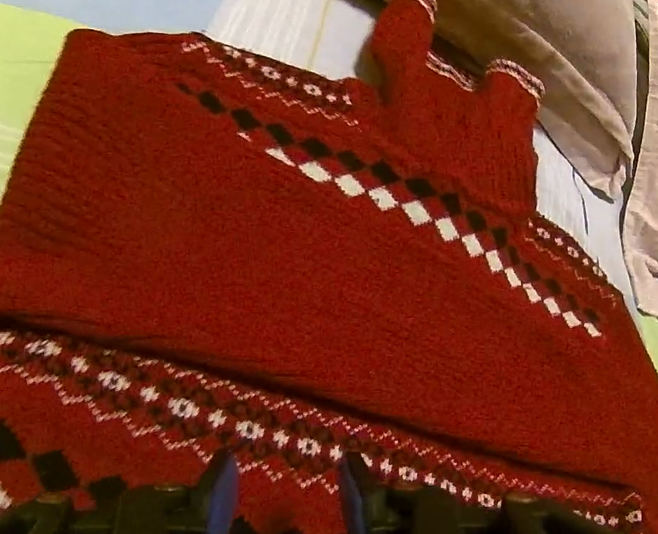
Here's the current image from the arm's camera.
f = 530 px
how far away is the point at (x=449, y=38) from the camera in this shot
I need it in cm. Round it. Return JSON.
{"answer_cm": 43}
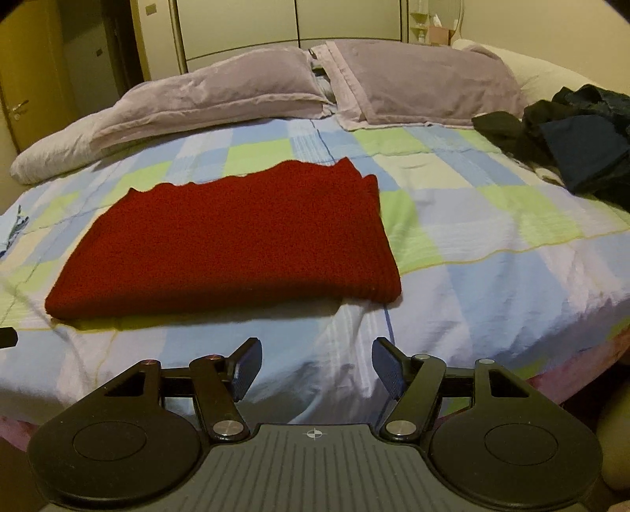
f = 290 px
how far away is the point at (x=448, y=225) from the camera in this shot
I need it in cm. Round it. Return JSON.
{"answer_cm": 35}
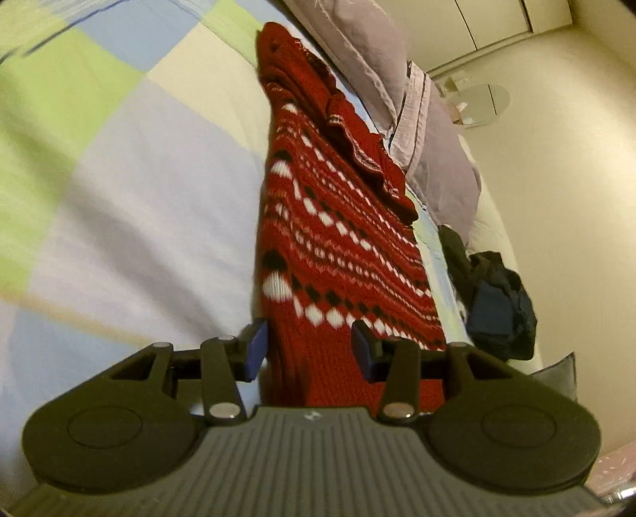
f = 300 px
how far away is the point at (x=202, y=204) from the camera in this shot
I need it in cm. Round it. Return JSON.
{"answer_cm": 16}
